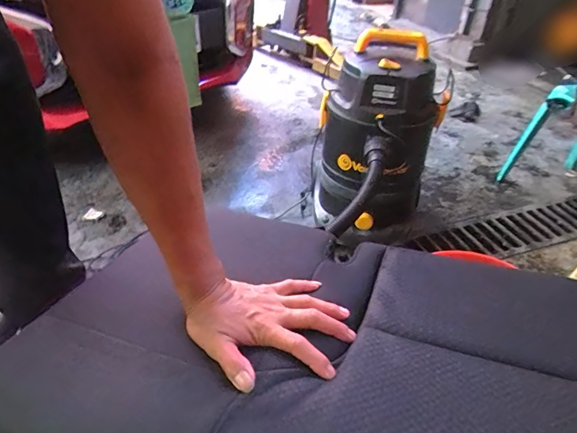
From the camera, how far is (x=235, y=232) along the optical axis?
60.9 cm

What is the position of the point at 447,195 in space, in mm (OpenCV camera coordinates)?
(661, -88, 1699)

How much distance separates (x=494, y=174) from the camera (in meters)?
1.80

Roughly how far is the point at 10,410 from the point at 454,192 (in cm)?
164.8

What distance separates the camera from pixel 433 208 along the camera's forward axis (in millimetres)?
1567

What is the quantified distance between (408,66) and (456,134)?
1182 millimetres

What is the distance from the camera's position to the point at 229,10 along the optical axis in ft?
6.08

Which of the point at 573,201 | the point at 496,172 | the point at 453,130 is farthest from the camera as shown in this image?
the point at 453,130

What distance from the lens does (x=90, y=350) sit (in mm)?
405

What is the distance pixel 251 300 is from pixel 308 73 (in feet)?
8.54

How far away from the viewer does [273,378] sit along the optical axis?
38.4 centimetres

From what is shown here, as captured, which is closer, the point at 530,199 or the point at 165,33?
the point at 165,33

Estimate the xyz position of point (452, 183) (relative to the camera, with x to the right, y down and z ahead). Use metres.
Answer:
(0.694, -0.138, 1.729)

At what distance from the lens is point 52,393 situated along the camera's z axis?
1.226 ft

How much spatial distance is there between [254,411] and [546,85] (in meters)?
2.79

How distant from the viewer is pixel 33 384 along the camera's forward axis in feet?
1.24

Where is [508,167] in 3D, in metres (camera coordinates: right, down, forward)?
(0.975, -0.218, 1.804)

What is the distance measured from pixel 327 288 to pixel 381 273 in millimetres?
85

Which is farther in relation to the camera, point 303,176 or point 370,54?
point 303,176

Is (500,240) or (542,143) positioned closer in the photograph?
(500,240)

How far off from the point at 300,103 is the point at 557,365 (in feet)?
7.86

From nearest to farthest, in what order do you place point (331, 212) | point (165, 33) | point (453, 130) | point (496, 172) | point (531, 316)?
1. point (165, 33)
2. point (531, 316)
3. point (331, 212)
4. point (496, 172)
5. point (453, 130)

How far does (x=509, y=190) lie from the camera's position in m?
1.62
